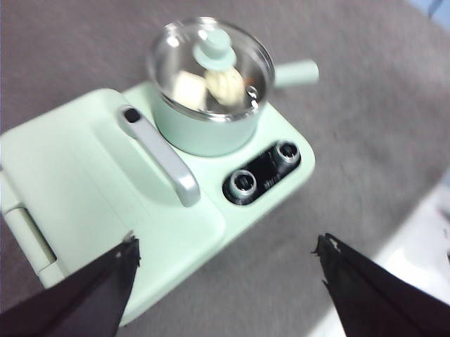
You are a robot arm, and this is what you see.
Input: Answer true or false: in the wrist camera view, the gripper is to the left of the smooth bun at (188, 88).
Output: False
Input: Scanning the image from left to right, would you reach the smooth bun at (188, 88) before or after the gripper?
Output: Before
